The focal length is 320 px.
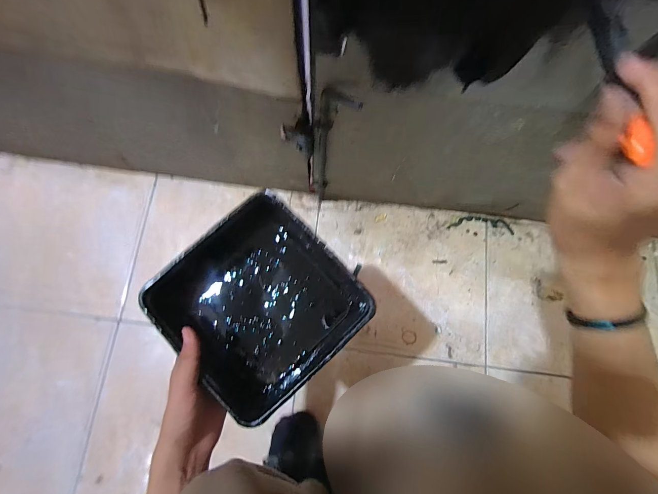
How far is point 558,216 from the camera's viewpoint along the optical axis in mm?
263

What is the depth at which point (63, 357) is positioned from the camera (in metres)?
0.684

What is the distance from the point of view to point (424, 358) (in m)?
0.683

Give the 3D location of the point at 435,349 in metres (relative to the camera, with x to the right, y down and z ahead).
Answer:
(0.231, 0.225, 0.689)

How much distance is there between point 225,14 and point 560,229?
0.367 meters

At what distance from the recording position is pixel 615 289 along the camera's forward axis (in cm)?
26.3

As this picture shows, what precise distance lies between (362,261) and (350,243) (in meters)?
0.049

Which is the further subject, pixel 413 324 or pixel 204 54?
pixel 413 324

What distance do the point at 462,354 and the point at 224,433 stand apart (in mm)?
545

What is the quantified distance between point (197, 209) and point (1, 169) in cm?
55.8

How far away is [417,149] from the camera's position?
0.561 meters

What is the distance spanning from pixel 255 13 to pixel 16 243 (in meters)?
0.820

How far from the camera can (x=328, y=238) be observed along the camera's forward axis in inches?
29.38

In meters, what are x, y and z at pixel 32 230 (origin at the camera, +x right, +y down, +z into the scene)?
(-0.716, -0.038, 0.745)

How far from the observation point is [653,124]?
0.650 feet

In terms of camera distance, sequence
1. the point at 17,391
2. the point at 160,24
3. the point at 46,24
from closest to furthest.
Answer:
the point at 160,24
the point at 46,24
the point at 17,391

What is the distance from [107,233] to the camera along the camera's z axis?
2.433ft

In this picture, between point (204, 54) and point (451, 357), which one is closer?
point (204, 54)

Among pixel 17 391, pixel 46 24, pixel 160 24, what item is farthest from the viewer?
pixel 17 391

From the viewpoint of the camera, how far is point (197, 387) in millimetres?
327

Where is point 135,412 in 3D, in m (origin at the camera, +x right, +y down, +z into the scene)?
(-0.420, 0.359, 0.662)

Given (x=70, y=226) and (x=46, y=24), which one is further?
(x=70, y=226)

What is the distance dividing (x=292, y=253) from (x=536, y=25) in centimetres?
39.4
